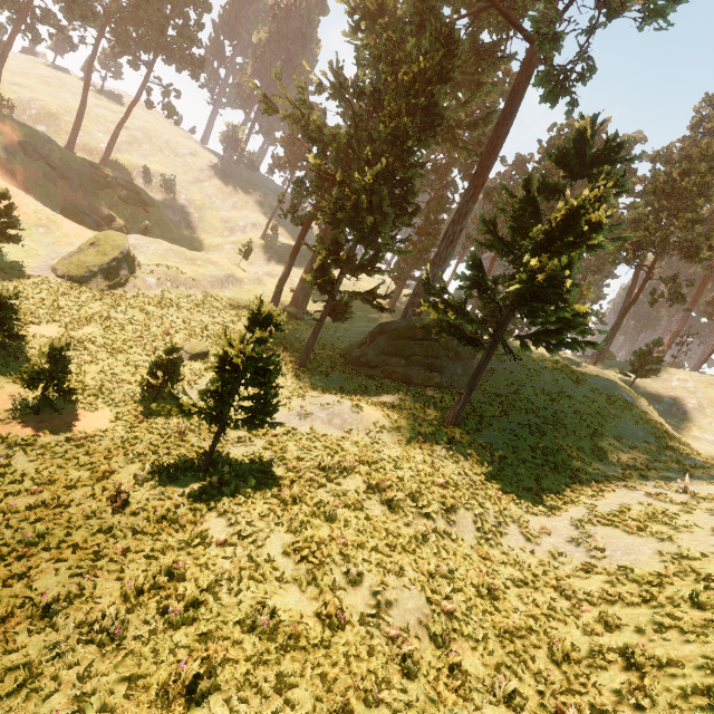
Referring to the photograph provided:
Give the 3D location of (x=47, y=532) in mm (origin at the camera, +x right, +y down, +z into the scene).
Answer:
(-7242, 4111, 8352)

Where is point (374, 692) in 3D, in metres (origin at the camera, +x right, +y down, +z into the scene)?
(0.32, 6.20, 6.60)

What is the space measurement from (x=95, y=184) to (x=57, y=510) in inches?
2201

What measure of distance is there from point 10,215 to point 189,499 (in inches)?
1175

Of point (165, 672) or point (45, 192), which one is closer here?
point (165, 672)

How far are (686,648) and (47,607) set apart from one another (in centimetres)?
1292

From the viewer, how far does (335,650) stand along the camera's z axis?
7.08 metres

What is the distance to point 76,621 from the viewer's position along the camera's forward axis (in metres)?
6.31

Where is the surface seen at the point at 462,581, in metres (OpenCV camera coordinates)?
(3.14, 6.70, 10.64)

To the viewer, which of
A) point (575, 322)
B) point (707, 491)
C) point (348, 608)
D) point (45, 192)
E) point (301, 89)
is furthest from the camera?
point (45, 192)

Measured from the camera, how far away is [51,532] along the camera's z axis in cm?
838

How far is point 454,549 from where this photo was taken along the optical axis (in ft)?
39.4

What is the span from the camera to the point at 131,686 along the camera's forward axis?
5559mm

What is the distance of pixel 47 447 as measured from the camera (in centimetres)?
1210

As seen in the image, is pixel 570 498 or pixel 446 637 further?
pixel 570 498

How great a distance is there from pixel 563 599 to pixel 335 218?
946 inches

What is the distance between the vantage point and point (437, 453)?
55.1 ft

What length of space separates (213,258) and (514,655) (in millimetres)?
43686

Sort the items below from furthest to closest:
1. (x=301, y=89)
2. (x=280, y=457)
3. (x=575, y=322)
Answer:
(x=301, y=89) > (x=575, y=322) > (x=280, y=457)

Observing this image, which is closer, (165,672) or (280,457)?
(165,672)

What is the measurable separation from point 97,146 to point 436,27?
63.8 m

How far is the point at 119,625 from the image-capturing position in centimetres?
630

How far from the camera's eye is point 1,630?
601 cm
